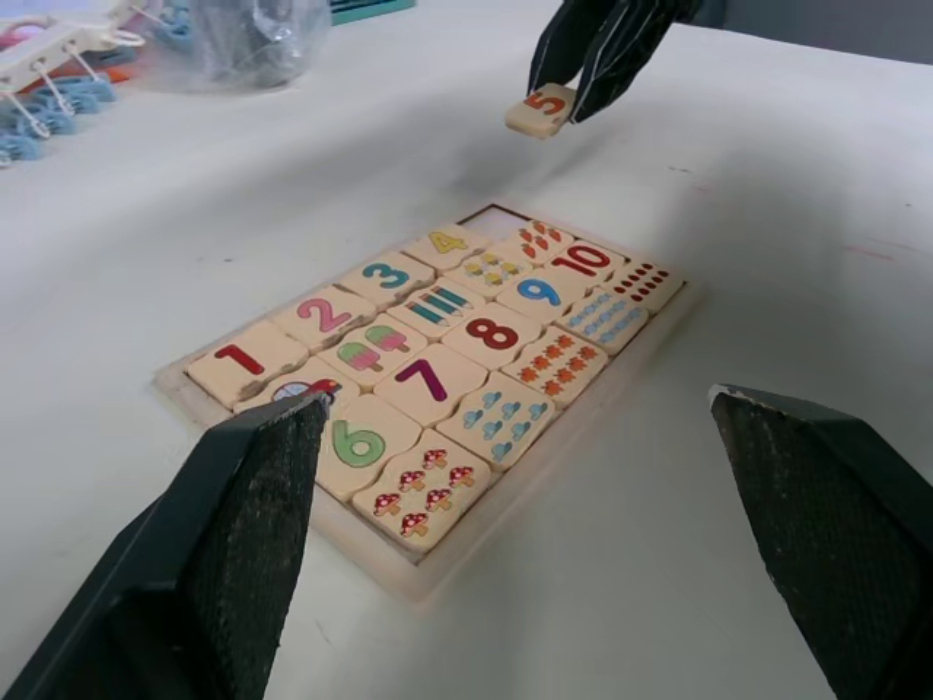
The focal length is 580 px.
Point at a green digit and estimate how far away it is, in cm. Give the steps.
Position in the image: (344, 441)
Edge pixels: (333, 437), (380, 456)
Size in the image = sqrt((380 - 333)^2 + (456 - 437)^2) = 51 px
True size: about 1.7 cm
Depth = focal length * true size / size in the image = 580 * 1.7 / 51 = 19.3 cm
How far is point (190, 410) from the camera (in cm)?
19.2
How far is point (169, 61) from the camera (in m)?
0.469
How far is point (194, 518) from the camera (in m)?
0.060
